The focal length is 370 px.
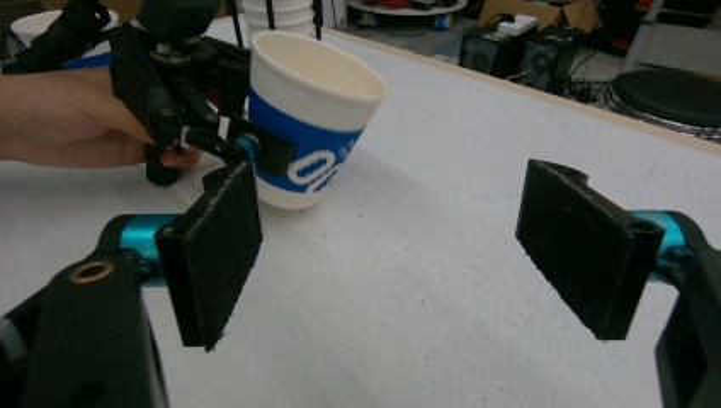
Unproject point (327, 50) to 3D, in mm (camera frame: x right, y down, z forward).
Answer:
(-22, -102, 247)

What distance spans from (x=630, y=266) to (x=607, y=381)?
0.482 feet

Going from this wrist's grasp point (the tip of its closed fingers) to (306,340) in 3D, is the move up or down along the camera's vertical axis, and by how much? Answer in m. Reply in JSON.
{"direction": "down", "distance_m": 0.066}

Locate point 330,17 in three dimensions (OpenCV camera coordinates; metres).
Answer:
(-0.218, -1.352, 2.682)

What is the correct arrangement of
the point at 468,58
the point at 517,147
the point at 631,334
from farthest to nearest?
the point at 468,58, the point at 517,147, the point at 631,334

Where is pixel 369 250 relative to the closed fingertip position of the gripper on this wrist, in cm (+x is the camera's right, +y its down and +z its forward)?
(-0.3, 2.4, 13.0)

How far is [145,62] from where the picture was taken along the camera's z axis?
0.652 ft

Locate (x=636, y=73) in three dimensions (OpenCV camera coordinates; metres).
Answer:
(0.782, -0.367, 1.038)

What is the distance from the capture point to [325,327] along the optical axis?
200mm

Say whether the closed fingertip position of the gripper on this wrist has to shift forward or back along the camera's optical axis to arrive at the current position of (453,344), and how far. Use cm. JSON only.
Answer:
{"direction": "forward", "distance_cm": 8.1}

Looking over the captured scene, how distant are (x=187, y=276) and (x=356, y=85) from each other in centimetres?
20.4

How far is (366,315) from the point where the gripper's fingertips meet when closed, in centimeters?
10.9

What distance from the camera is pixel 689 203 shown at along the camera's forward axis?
28.0cm

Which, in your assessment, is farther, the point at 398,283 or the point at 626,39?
the point at 626,39

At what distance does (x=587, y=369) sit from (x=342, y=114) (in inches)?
7.16

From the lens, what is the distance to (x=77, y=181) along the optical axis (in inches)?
11.72

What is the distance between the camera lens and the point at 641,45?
141.1 centimetres

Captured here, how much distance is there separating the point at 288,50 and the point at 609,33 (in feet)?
9.210

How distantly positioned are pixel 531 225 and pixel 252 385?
0.483 feet

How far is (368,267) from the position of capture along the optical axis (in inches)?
9.11

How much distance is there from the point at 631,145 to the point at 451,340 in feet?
0.925

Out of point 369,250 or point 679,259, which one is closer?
point 679,259

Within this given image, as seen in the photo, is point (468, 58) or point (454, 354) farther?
point (468, 58)

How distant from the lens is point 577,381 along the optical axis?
0.585 ft

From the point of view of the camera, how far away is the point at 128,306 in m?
0.057

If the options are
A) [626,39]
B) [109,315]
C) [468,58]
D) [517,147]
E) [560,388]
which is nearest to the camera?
[109,315]

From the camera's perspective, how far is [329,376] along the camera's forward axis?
7.09 inches
